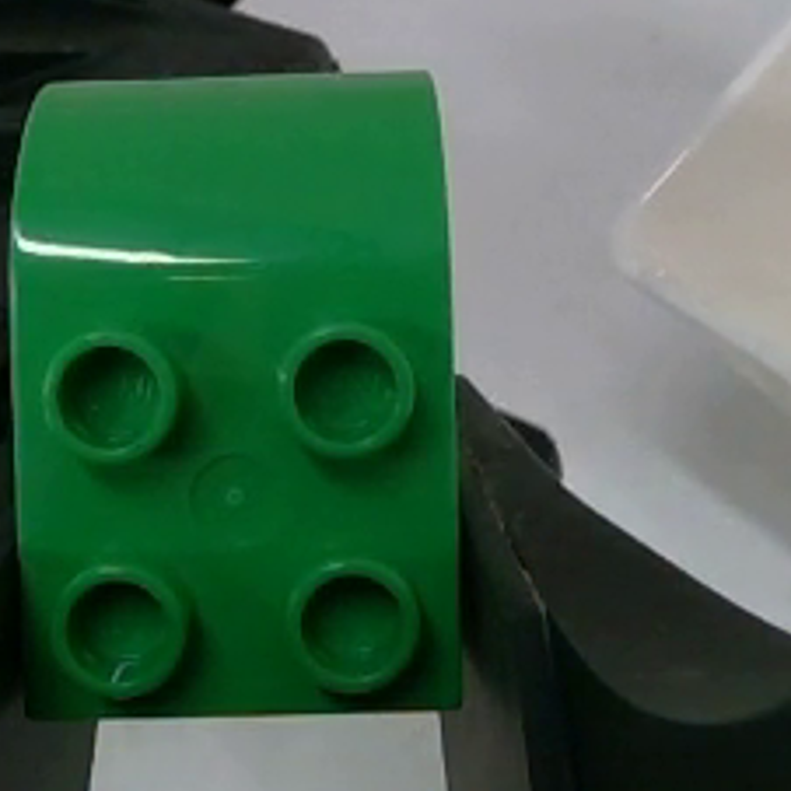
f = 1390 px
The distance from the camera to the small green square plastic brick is 10.0 cm.
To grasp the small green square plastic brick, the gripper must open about 3.2 cm.
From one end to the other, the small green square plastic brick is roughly 4.8 cm.
